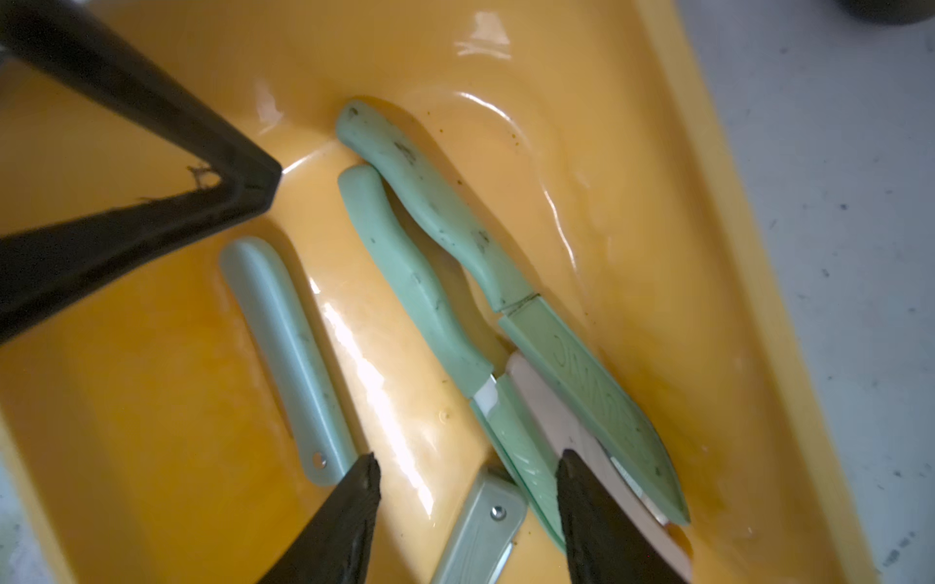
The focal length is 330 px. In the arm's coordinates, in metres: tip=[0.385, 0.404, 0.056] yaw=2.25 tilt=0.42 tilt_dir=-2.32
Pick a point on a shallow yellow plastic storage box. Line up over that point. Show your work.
Shallow yellow plastic storage box: pixel (160, 400)
Spot straight below the gripper: (470, 421)
Error right in the image ≈ -0.098 m
Error up in the image ≈ 0.016 m
Image right, in the arm's axes = (cos(yaw), sin(yaw)) = (cos(2.25), sin(2.25)) = (-0.628, 0.778)
Image up, in the arm's axes = (-sin(yaw), cos(yaw)) = (-0.778, -0.628)
Move = error right × image right + error up × image up = -0.098 × (-0.628, 0.778) + 0.016 × (-0.778, -0.628) = (0.049, -0.086) m
New position = tip + move = (0.385, 0.404) + (0.049, -0.086) = (0.434, 0.318) m
Distance to move = √(0.049² + (-0.086)²) = 0.099 m
Lined up already (within 0.02 m)? 0.099 ≥ 0.02, so no
